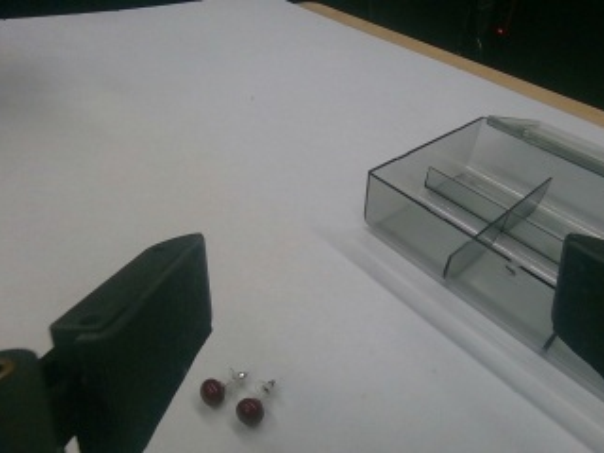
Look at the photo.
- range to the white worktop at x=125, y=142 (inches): 12.7
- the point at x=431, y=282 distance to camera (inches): 8.8
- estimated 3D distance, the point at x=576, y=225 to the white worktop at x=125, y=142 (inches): 12.9
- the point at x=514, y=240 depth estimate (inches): 9.5
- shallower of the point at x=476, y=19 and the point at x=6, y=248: point at x=6, y=248
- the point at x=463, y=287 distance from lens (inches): 8.3
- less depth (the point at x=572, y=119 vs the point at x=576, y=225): point at x=576, y=225
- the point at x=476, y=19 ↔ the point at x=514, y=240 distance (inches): 77.8
